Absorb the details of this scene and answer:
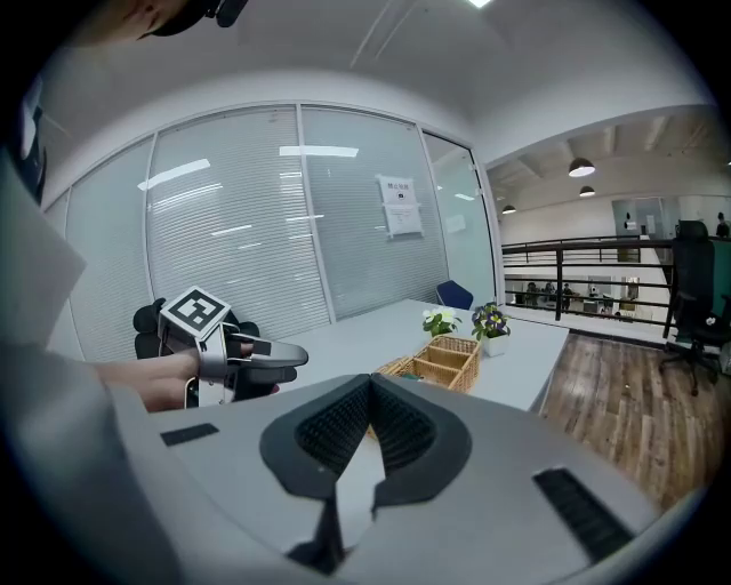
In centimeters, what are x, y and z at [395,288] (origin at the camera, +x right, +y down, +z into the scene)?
(20.0, -2.3, 127.7)

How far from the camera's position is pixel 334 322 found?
42.52 inches

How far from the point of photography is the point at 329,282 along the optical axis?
1.076m

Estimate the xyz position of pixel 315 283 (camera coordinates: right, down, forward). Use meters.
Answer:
(-0.327, -0.047, 1.033)

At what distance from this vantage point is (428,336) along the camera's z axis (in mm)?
649

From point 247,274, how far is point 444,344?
3.368 ft

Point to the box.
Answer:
(440,360)

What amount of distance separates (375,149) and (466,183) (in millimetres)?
1246

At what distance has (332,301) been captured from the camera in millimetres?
1092

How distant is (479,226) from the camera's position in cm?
178.7

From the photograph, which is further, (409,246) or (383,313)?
(409,246)

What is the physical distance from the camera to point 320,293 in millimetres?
1049

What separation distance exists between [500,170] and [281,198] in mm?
5627

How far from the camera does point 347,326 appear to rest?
0.967m

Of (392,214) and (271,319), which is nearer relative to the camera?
(271,319)

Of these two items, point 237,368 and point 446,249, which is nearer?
point 237,368

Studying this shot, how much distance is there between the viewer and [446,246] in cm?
146.0

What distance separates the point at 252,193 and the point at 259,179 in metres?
0.101
